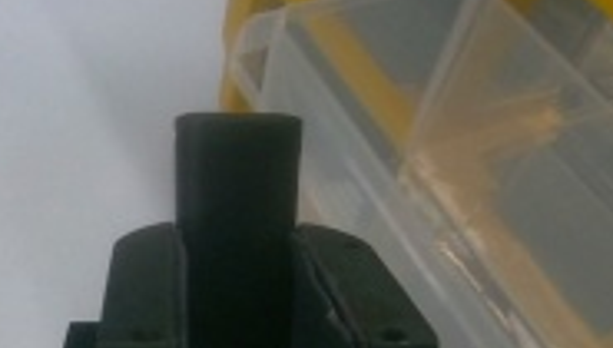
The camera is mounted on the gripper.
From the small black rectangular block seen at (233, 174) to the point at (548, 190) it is 15 cm.
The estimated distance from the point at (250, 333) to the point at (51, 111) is 36 cm.
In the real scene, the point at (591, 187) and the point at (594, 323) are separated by 4 cm, point to point.
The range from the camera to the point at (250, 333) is 10 cm.
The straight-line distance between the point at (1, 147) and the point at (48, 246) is 8 cm.
